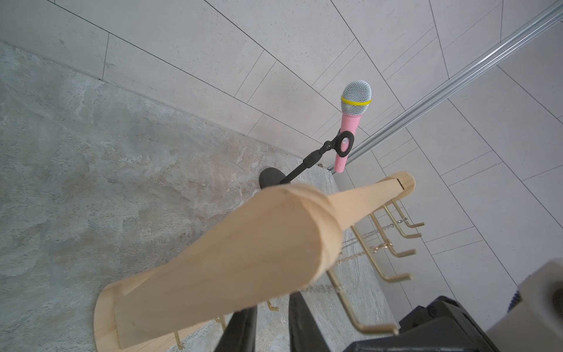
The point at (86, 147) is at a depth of 27.3 centimetres.
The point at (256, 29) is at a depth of 36.1 centimetres.
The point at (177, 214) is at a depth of 31.2 centimetres.
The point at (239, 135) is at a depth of 51.4 centimetres.
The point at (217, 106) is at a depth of 46.6 centimetres.
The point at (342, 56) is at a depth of 44.7 centimetres.
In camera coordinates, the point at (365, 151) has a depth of 76.9 centimetres.
